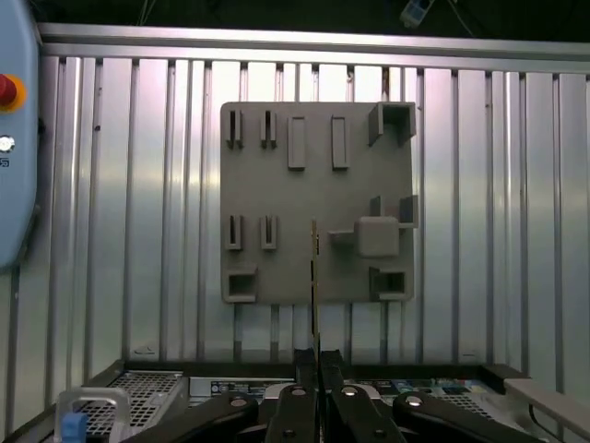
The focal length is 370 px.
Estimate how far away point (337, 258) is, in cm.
39.1
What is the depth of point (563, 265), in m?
0.405
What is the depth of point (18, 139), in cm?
35.2
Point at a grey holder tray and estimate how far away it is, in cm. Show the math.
Location: (330, 163)
Edges: (221, 203), (417, 203)
Apparent size = 417 - 221 = 196 px
True size ≈ 20.0 cm
Depth = focal length · true size / apparent size = 370 · 20.0 / 196 = 37.8 cm
